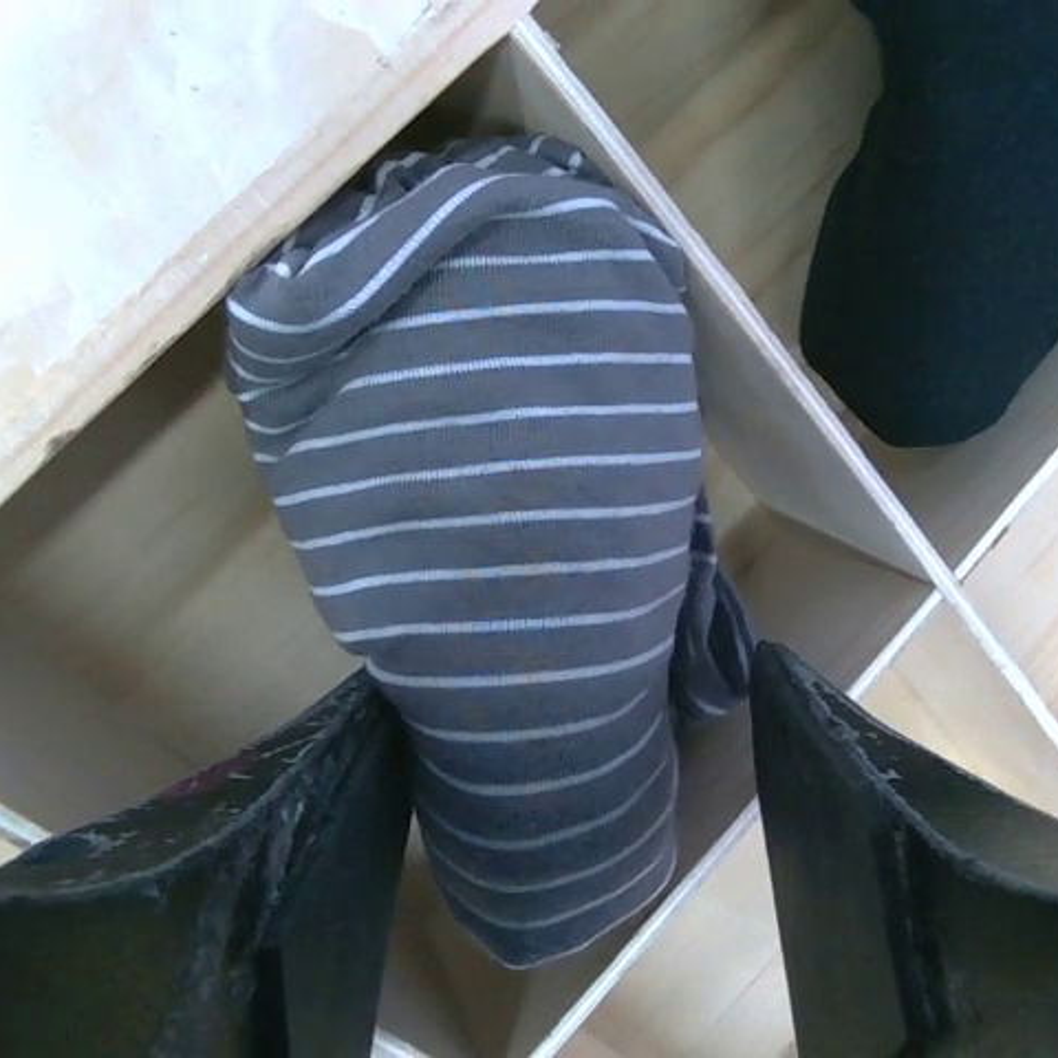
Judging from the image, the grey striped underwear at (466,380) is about 0.104 m long.
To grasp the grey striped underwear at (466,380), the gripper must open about 0.051 m.
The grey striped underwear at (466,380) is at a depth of 0.109 m.
